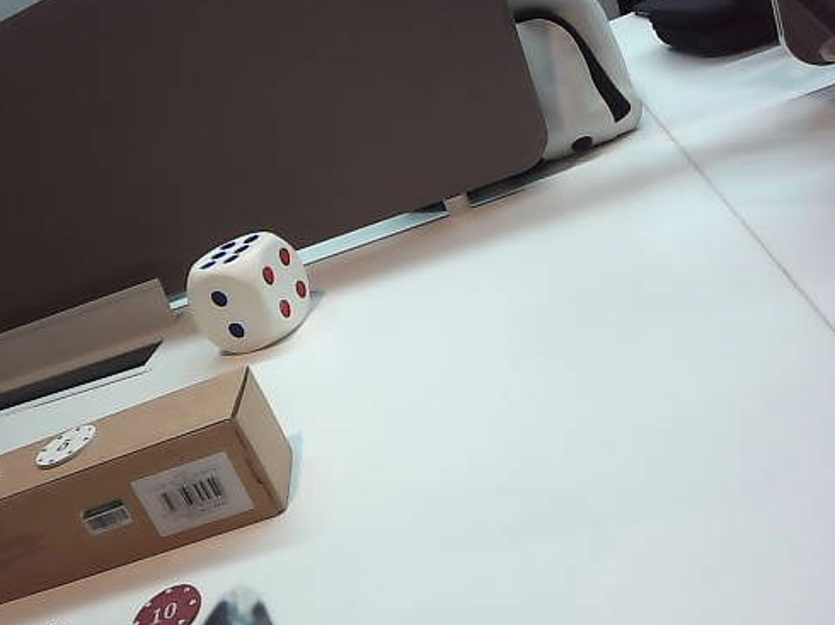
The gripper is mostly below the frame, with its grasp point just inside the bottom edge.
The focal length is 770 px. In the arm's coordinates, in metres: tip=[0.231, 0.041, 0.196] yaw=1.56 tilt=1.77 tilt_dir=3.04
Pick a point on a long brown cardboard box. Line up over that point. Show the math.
Long brown cardboard box: pixel (184, 467)
Where the gripper would land: below the picture
Offset right in the picture ≈ -0.127 m
Offset up in the picture ≈ 0.299 m
Picture right, in the arm's axes = (cos(yaw), sin(yaw)) = (cos(1.56), sin(1.56)) = (0.011, 1.000)
Picture up, in the arm's axes = (-sin(yaw), cos(yaw)) = (-1.000, 0.011)
Move = offset right · picture right + offset up · picture up = -0.127 · (0.011, 1.000) + 0.299 · (-1.000, 0.011) = (-0.300, -0.124) m
Goal = tip + move = (0.231, 0.041) + (-0.300, -0.124) = (-0.069, -0.083) m
Length of the move = √((-0.300)² + (-0.124)²) = 0.325 m
Lined up already (within 0.02 m)? 0.325 ≥ 0.02, so no
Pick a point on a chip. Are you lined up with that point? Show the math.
Chip: pixel (172, 610)
Where the gripper would land: below the picture
Offset right in the picture ≈ -0.148 m
Offset up in the picture ≈ 0.247 m
Picture right, in the arm's axes = (cos(yaw), sin(yaw)) = (cos(1.56), sin(1.56)) = (0.011, 1.000)
Picture up, in the arm's axes = (-sin(yaw), cos(yaw)) = (-1.000, 0.011)
Move = offset right · picture right + offset up · picture up = -0.148 · (0.011, 1.000) + 0.247 · (-1.000, 0.011) = (-0.249, -0.145) m
Goal = tip + move = (0.231, 0.041) + (-0.249, -0.145) = (-0.018, -0.104) m
Length of the move = √((-0.249)² + (-0.145)²) = 0.288 m
Lined up (within 0.02 m)? 0.288 ≥ 0.02, so no
